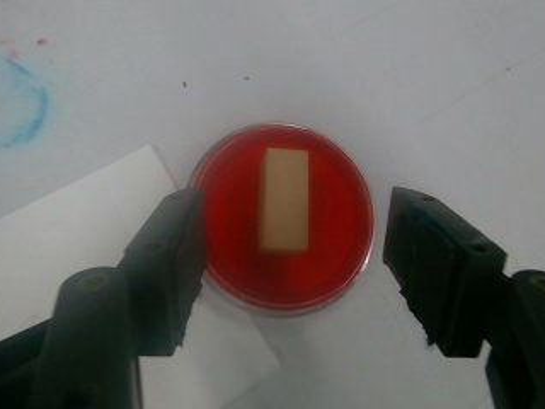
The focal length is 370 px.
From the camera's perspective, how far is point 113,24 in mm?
170

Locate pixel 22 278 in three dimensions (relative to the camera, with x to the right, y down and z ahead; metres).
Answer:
(-0.097, 0.029, 0.142)

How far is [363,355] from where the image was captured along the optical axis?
0.517 feet

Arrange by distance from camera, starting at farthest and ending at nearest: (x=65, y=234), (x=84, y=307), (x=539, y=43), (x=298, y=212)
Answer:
(x=539, y=43), (x=65, y=234), (x=298, y=212), (x=84, y=307)

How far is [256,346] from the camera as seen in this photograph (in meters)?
0.150

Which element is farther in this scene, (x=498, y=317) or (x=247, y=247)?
(x=247, y=247)

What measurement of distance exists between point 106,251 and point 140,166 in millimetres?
38

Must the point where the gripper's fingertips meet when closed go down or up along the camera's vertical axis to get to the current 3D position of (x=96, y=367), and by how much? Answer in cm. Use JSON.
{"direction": "down", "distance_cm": 1.6}

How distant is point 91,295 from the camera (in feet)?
0.213

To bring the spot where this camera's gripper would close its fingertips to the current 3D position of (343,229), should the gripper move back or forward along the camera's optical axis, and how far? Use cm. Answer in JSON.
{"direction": "forward", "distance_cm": 4.2}

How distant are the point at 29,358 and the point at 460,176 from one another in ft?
0.609

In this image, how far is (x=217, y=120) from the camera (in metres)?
0.169

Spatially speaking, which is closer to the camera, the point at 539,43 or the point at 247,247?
the point at 247,247

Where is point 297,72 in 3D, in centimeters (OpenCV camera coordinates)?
(1.2, -6.4, 18.0)

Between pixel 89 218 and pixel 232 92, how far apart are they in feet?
0.275

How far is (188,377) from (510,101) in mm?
208

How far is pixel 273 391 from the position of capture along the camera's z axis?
0.149m

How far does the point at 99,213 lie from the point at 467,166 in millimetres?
173

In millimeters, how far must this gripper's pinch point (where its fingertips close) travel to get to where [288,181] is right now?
22

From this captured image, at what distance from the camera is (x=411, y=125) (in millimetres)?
185

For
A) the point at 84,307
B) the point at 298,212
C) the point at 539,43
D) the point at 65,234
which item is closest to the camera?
the point at 84,307

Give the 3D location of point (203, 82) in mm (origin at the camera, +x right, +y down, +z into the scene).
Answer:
(-32, -57, 171)

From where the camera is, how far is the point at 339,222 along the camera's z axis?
0.155 meters

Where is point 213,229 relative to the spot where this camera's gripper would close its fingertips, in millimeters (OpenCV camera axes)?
(-30, 3, 33)

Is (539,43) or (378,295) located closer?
(378,295)

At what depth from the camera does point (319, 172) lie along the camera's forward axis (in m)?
0.157

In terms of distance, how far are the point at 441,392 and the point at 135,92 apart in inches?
7.42
